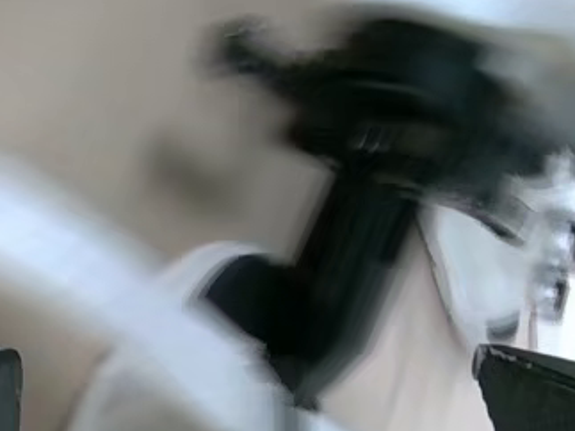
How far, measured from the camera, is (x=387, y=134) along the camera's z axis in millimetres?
183

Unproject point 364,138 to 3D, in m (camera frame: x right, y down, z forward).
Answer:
(0.019, -0.019, 0.187)

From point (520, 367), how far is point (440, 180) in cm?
9.1

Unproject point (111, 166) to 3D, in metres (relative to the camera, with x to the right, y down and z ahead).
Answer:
(-0.050, -0.014, 0.195)

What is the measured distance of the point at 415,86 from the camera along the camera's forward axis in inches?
6.75

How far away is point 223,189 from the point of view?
24.1cm

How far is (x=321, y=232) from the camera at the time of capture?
204 millimetres

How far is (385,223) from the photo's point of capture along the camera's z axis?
0.201 m

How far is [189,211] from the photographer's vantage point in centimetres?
22.6

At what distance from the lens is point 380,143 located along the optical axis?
0.185 metres

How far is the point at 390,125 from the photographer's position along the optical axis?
0.597 feet

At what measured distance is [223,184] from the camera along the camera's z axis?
241mm

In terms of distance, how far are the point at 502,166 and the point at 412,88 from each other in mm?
32

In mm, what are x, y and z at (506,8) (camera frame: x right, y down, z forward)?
(45, -43, 161)
